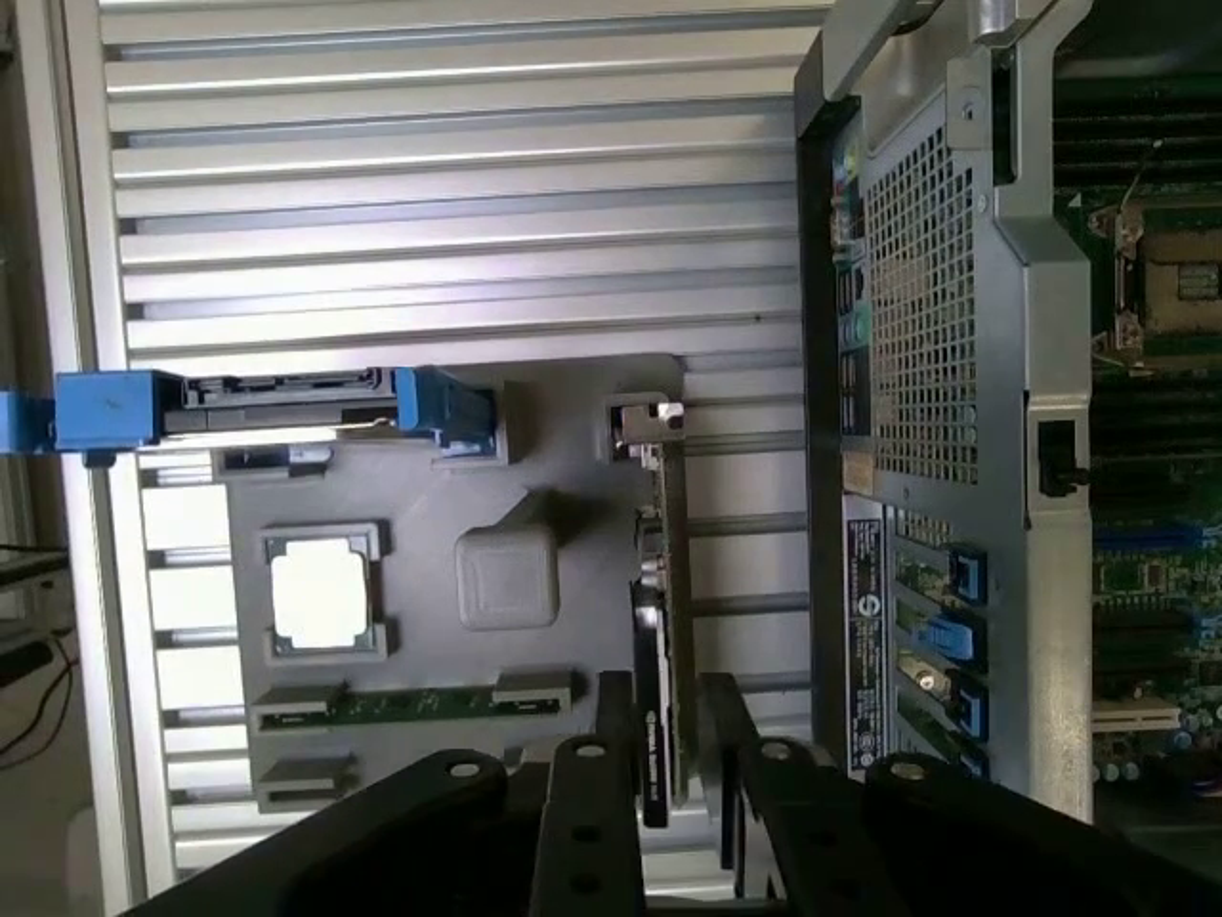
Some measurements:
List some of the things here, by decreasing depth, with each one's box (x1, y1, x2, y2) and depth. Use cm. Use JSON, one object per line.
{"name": "green motherboard", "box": [1056, 80, 1222, 797], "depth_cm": 33.4}
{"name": "green expansion card", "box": [254, 686, 565, 732], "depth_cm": 33.0}
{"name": "silver computer case", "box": [796, 0, 1092, 820], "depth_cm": 22.1}

